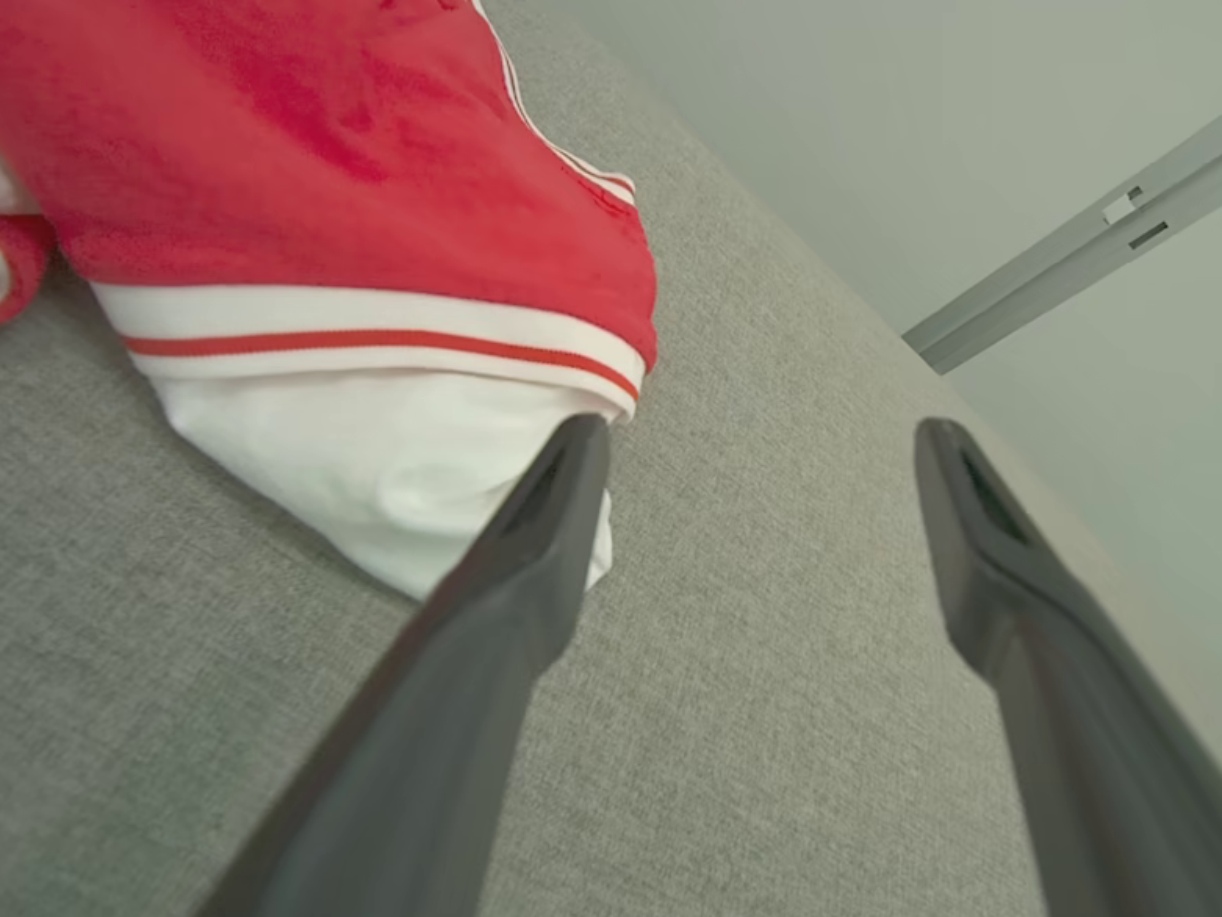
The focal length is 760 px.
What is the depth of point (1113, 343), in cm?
76.6
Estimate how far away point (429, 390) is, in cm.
16.3
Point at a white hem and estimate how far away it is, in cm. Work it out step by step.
Pixel: (399, 474)
Edge pixels: (378, 580), (383, 373)
Apparent size = √((383 − 378)² + (580 − 373)²) = 207 px
Physical size ≈ 4.3 cm
Distance from the camera = focal length × physical size ÷ apparent size = 760 × 4.3 ÷ 207 = 15.8 cm
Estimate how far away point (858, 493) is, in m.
0.309
